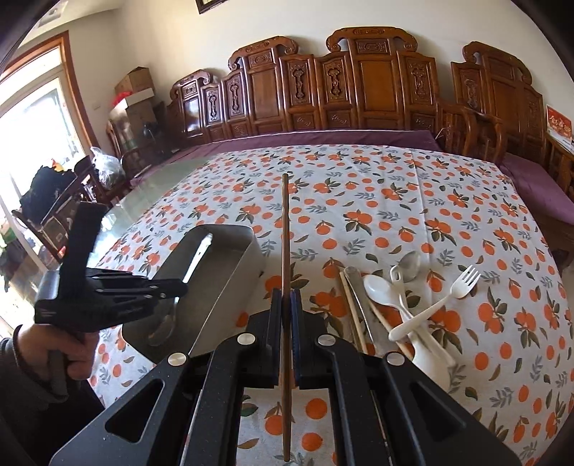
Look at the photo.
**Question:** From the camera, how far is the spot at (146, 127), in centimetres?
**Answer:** It's roughly 140.6 centimetres from the lens.

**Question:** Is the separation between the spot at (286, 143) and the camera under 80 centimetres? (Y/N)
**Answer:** N

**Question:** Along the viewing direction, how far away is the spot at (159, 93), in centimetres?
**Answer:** I'd estimate 151.6 centimetres.

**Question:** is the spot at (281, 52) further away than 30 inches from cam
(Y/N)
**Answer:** Y

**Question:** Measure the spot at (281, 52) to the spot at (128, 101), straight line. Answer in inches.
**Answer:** 53.2 inches or so.

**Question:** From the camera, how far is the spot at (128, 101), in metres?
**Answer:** Around 1.250 metres.

